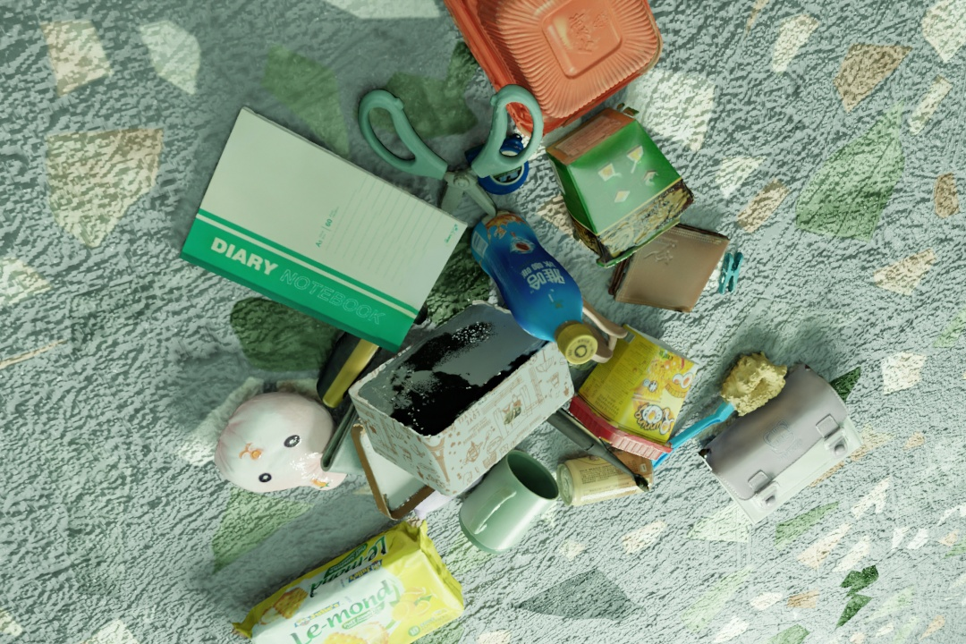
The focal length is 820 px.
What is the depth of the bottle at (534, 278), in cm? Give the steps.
Endpoints: (486, 218), (588, 361)
Actual size ~ 16.1 cm
Size in the image = sqrt((588 - 486)**2 + (361 - 218)**2) = 176 px
Depth = focal length * actual size / size in the image = 820 * 16.1 / 176 = 75.0 cm
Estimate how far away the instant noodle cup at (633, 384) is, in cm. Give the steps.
Endpoints: (669, 347), (609, 443)
Actual size ~ 13.2 cm
Size in the image = sqrt((669 - 609)**2 + (443 - 347)**2) = 113 px
Depth = focal length * actual size / size in the image = 820 * 13.2 / 113 = 95.8 cm
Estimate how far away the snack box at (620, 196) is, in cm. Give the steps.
Endpoints: (574, 129), (652, 240)
Actual size ~ 13.2 cm
Size in the image = sqrt((652 - 574)**2 + (240 - 129)**2) = 136 px
Depth = focal length * actual size / size in the image = 820 * 13.2 / 136 = 79.6 cm
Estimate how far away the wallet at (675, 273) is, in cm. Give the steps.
Endpoints: (617, 264), (705, 286)
Actual size ~ 10.2 cm
Size in the image = sqrt((705 - 617)**2 + (286 - 264)**2) = 91 px
Depth = focal length * actual size / size in the image = 820 * 10.2 / 91 = 91.9 cm
